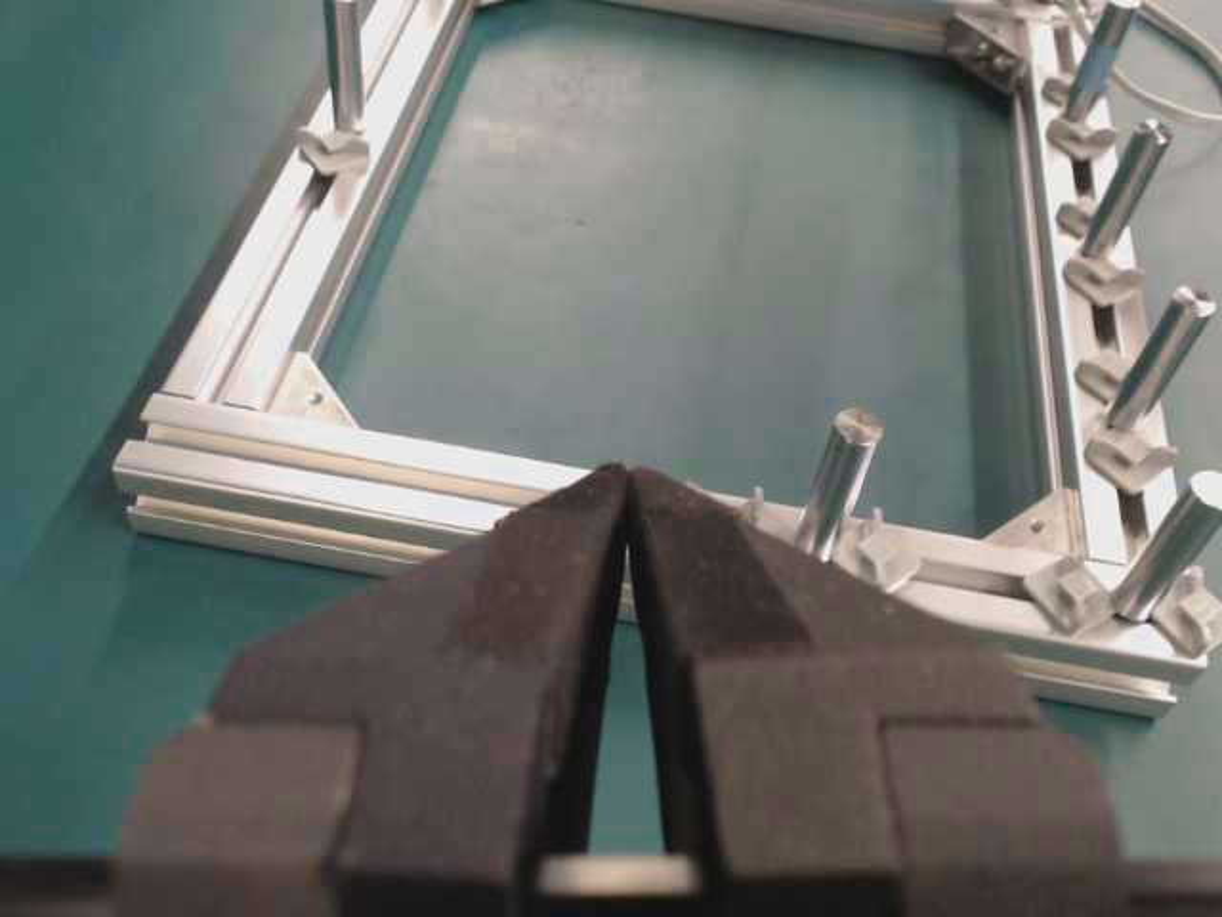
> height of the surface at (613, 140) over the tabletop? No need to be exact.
Relative to the tabletop, the height of the surface at (613, 140) is 0 centimeters.
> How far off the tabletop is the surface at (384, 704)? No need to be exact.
The surface at (384, 704) is 23 centimeters above the tabletop.
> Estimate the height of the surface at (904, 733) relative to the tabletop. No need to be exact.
Measured up from the tabletop, the surface at (904, 733) is at 24 centimeters.
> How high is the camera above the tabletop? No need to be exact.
The camera is 29 centimeters above the tabletop.
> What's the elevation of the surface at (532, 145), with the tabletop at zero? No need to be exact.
Measured up from the tabletop, the surface at (532, 145) is at 0 centimeters.
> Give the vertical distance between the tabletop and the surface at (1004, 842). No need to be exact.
Measured up from the tabletop, the surface at (1004, 842) is at 24 centimeters.
